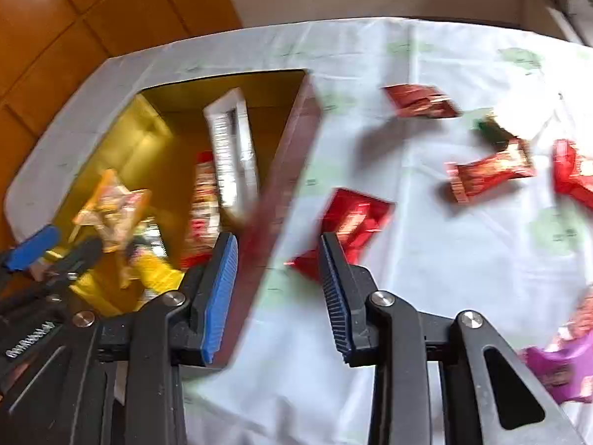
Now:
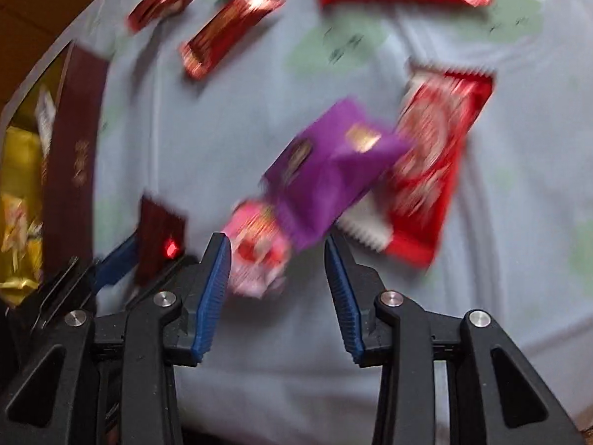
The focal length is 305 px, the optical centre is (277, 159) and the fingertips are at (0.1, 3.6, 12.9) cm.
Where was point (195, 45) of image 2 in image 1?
[466, 172]
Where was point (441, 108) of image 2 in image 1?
out of view
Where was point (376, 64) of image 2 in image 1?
[579, 256]
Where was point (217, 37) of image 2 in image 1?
[488, 178]
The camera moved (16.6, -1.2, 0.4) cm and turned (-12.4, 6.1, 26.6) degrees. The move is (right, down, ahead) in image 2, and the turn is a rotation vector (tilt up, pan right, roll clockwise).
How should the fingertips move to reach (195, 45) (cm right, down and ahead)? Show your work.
In image 1: (466, 172)
Lens distortion: too large to triangulate
Depth: about 20.7 cm
Right of the camera: about -6.0 cm
Down from the camera: about -8.4 cm
Offset = (right, down, depth) - fingertips = (-6.0, -8.4, 20.7) - (0.1, 3.6, 12.9) = (-6.1, -12.0, 7.8) cm
Between the fingers? no
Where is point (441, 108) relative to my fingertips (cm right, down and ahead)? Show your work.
In image 1: out of view, so can't triangulate
Depth: about 12.1 cm
Right of the camera: about 7.3 cm
Down from the camera: about -2.3 cm
Offset = (right, down, depth) - fingertips = (7.3, -2.3, 12.1) - (0.1, 3.6, 12.9) = (7.2, -5.9, -0.8) cm
Between the fingers? no
